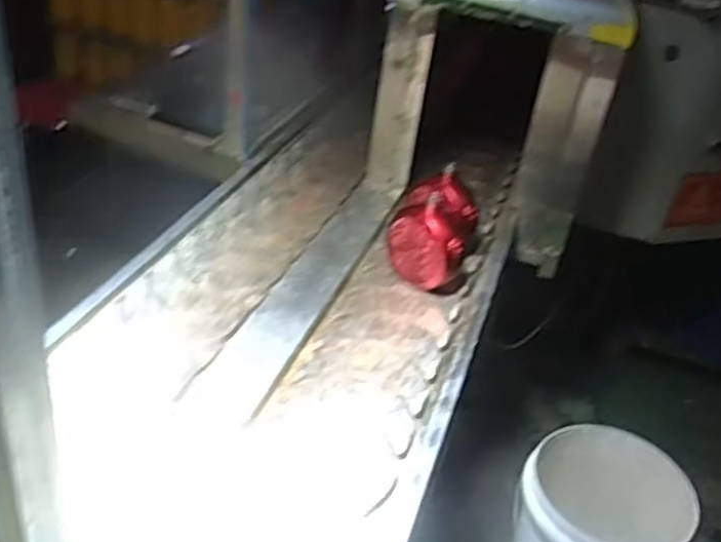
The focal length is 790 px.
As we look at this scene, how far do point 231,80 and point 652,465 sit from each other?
108.3 cm

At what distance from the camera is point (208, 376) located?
1.014 m

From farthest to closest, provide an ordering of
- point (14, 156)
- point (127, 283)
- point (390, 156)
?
point (390, 156)
point (127, 283)
point (14, 156)

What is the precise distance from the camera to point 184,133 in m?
1.637

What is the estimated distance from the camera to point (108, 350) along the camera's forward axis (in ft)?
3.416

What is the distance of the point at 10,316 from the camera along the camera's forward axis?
0.544 m

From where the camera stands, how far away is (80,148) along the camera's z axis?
2359 millimetres

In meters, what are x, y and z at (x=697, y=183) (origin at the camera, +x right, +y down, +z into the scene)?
(0.734, -0.191, 1.668)

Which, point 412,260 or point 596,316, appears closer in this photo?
point 412,260

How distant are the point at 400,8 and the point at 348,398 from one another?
2.348 ft

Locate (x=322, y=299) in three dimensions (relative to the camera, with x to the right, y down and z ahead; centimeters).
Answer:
(-5.6, 4.2, 119.0)

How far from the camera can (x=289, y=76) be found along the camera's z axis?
2.152 m

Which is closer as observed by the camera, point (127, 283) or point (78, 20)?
point (127, 283)

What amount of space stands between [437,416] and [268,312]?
298mm

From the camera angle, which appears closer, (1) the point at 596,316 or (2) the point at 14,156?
(2) the point at 14,156

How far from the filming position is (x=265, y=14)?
2.144m

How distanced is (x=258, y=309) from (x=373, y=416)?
0.253 m

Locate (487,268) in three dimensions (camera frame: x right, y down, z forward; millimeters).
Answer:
(213, -4, 1306)

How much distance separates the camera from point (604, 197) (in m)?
1.654

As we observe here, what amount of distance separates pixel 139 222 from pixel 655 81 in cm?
158.0

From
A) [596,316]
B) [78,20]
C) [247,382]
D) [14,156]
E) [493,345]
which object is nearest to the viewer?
[14,156]

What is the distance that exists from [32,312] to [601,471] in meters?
1.180

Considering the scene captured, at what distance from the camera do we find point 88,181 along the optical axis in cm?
240.5
